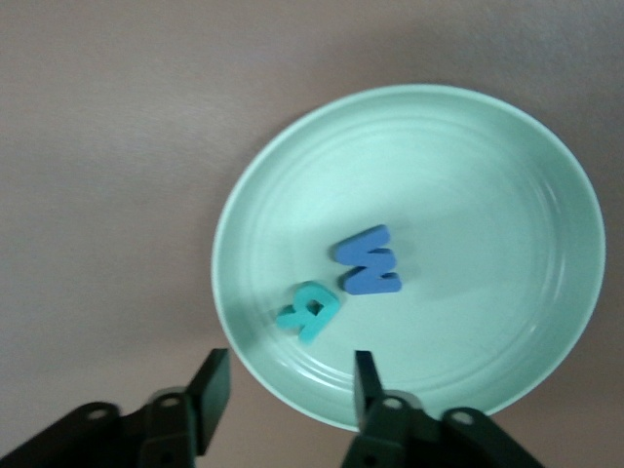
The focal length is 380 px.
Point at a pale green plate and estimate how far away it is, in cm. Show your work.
Pixel: (546, 195)
Opposite edges: (211, 277), (604, 231)
Apparent span = √((604 - 211)² + (277 - 231)²) = 396 px
Real span ≈ 19.7 cm
Depth = focal length · real span / apparent span = 380 · 19.7 / 396 = 18.9 cm
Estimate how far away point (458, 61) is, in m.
0.18
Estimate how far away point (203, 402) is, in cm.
12.3
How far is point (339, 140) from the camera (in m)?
0.19
